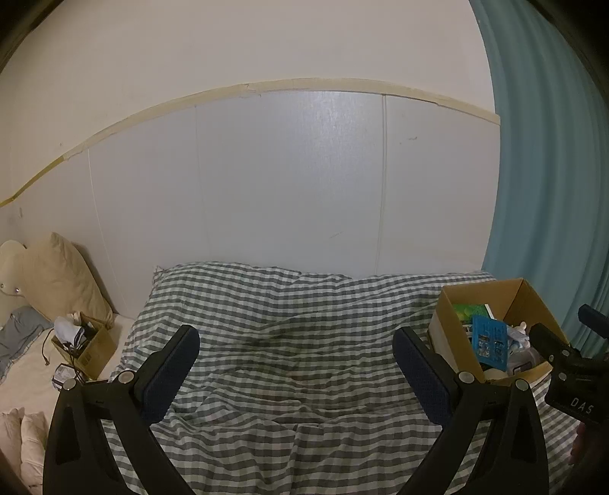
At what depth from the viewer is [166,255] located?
1.755ft

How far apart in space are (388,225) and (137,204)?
1.957 ft

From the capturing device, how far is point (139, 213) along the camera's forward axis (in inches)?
19.29

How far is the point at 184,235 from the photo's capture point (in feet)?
1.67

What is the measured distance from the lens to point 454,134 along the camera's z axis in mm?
372

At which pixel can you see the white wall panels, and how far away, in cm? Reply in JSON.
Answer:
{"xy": [289, 183], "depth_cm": 45.1}

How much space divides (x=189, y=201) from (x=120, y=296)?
0.45m

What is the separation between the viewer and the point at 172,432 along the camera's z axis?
20.1cm

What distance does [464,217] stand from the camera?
0.45m

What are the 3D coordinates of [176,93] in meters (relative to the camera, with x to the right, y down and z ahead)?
(-0.261, -0.360, 0.366)

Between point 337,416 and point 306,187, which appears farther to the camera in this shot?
point 306,187

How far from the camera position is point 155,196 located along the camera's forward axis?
471 mm

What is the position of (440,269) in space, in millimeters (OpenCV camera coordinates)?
(357, 24, 509)

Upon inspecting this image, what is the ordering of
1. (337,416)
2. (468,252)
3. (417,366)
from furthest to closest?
1. (468,252)
2. (337,416)
3. (417,366)

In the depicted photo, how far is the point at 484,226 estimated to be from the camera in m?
0.45

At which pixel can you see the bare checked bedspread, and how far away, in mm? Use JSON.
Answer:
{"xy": [286, 324], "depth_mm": 420}

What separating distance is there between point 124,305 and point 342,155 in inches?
31.08

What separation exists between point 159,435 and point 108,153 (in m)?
0.63

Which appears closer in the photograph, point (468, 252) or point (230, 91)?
point (230, 91)

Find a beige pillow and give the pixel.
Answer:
(61, 282)
